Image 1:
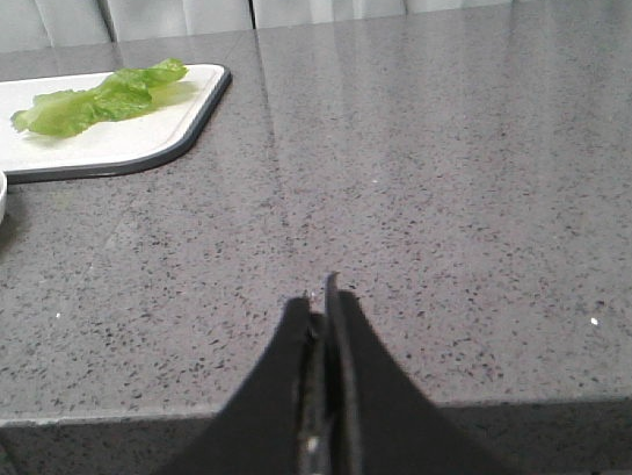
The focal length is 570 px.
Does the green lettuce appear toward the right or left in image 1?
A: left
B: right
A: left
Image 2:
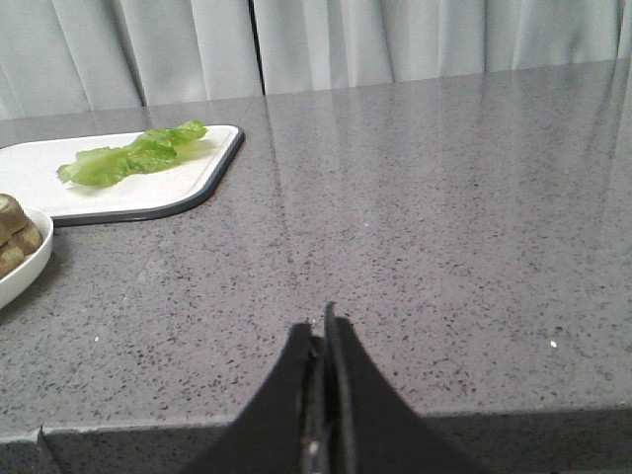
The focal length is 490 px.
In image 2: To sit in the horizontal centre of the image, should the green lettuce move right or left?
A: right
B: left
A: right
